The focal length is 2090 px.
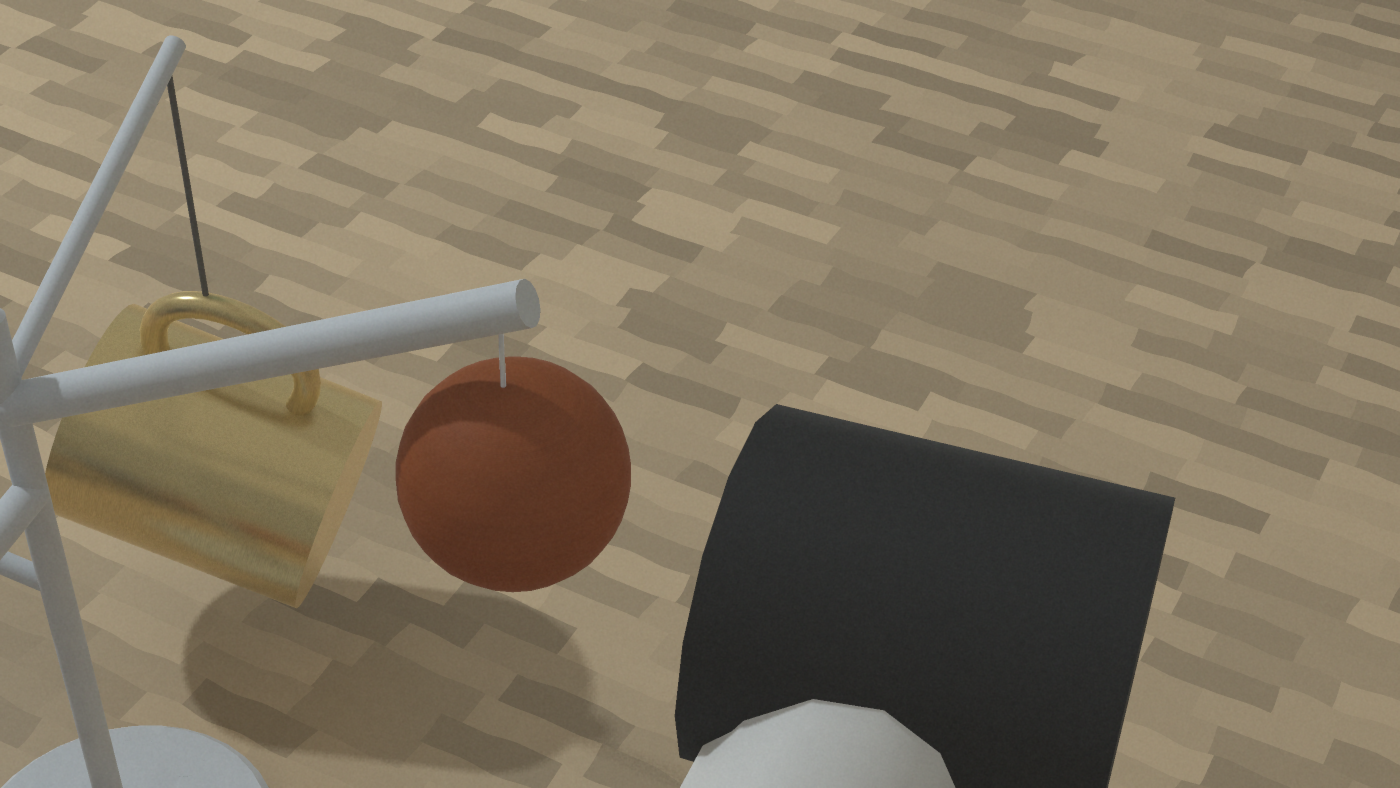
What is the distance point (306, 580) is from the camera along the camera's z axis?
31.32 inches

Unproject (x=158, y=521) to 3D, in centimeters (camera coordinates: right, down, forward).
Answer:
(-19.9, 4.7, 76.9)

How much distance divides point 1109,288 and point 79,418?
1.699 ft

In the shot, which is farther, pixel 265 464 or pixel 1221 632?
pixel 1221 632

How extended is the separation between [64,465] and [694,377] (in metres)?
0.32

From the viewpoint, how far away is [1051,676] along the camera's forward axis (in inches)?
12.76

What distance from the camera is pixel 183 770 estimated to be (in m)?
0.78

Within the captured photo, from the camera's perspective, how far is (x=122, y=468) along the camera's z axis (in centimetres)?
76.0

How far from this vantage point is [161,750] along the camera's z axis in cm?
78.6

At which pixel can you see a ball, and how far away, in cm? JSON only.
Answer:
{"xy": [513, 474], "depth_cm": 55.9}

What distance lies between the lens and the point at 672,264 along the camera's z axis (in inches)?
41.25

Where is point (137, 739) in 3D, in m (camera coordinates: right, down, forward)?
(-0.213, 0.131, 0.790)

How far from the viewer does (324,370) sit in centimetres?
97.9

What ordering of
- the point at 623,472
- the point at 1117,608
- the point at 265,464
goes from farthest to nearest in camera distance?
1. the point at 265,464
2. the point at 623,472
3. the point at 1117,608

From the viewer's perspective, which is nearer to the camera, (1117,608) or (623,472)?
(1117,608)

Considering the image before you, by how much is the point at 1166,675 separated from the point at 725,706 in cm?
54.0

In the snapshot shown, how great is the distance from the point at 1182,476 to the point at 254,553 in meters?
0.42

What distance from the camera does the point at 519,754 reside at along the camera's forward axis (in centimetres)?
80.6
